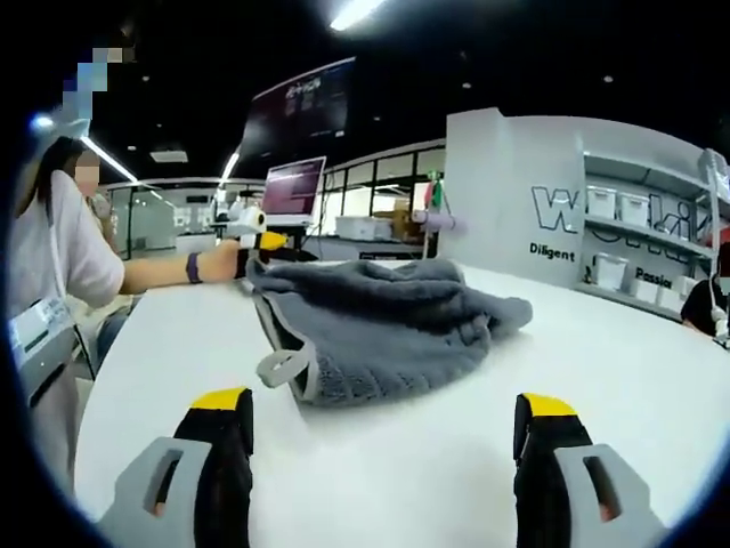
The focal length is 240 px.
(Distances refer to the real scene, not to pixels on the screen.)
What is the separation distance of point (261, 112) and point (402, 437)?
1.197 meters

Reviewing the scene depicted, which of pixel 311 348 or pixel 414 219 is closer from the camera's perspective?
pixel 311 348

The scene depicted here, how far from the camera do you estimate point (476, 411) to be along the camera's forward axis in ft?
0.480

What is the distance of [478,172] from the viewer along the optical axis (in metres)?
2.415

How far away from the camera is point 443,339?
0.226m

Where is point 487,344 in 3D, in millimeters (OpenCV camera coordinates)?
(98, 54, 201)

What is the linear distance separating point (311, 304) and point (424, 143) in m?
4.197

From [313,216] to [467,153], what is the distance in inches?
98.85

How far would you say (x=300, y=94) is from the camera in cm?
66.5

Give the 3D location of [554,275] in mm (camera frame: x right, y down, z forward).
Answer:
(1868, -107, 2080)

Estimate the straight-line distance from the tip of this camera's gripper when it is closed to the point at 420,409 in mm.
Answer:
41

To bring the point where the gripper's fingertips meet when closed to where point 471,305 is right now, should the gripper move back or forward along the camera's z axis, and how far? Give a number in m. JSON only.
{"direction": "forward", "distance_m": 0.093}

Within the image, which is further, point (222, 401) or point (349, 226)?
point (349, 226)

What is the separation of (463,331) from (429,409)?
0.091 m

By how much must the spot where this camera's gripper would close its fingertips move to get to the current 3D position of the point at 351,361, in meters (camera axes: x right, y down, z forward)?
(-0.029, -0.007, 0.021)

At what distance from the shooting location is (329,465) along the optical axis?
0.319ft

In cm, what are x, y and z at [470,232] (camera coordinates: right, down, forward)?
(104.2, -61.6, 259.5)

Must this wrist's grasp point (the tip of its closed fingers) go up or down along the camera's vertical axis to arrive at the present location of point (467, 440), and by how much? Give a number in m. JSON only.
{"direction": "down", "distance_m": 0.040}

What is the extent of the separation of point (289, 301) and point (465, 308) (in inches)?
8.23

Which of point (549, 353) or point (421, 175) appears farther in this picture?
point (421, 175)

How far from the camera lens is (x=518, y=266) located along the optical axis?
2.381 metres

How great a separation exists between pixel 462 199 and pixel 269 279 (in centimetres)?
272.9

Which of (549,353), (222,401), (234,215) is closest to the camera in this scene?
(222,401)

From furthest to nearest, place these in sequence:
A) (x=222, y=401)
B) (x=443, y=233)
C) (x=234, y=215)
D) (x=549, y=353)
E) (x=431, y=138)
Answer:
(x=431, y=138)
(x=443, y=233)
(x=234, y=215)
(x=549, y=353)
(x=222, y=401)

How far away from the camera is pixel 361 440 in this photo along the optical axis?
0.389ft

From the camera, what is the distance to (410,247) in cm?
270.3

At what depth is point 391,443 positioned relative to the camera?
0.118 m
